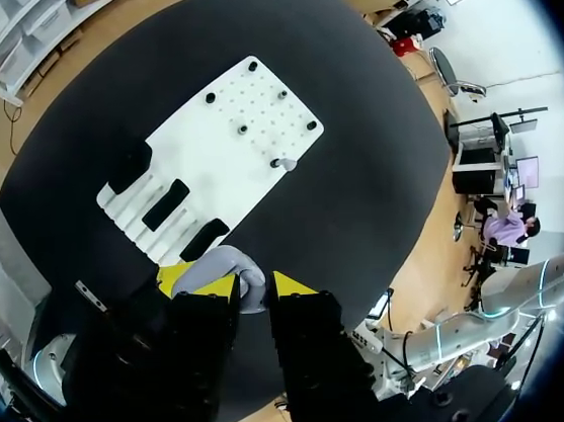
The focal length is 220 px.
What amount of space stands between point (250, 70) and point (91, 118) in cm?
23.8

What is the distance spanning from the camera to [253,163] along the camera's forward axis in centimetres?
26.5

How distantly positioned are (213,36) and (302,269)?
15.01 inches

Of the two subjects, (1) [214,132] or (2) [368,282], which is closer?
(1) [214,132]

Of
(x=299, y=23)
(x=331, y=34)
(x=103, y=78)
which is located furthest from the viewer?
(x=331, y=34)

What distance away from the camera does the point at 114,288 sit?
21.3cm

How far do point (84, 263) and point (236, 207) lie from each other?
23.7 centimetres

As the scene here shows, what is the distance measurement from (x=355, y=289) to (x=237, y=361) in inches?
9.42

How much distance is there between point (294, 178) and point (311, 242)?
96 mm

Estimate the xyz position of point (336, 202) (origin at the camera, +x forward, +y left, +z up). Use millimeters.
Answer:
(323, -84, 12)

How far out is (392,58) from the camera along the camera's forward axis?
1.235ft

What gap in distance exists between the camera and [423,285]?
1.697 meters

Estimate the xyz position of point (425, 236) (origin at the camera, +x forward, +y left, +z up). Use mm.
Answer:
(1606, -1298, -246)

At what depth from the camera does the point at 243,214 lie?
266mm

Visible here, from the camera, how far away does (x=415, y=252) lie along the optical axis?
155.8 cm

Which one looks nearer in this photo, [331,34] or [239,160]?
[239,160]

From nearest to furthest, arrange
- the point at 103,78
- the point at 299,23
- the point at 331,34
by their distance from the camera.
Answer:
the point at 103,78, the point at 299,23, the point at 331,34

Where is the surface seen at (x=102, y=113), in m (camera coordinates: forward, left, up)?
(0.189, 0.238, 0.128)

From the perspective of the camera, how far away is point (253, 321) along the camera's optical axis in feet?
0.943

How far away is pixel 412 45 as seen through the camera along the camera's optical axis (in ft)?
4.145

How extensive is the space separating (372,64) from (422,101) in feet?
0.643

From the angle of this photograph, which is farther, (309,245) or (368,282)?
(368,282)

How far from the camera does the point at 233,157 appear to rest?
0.837 feet
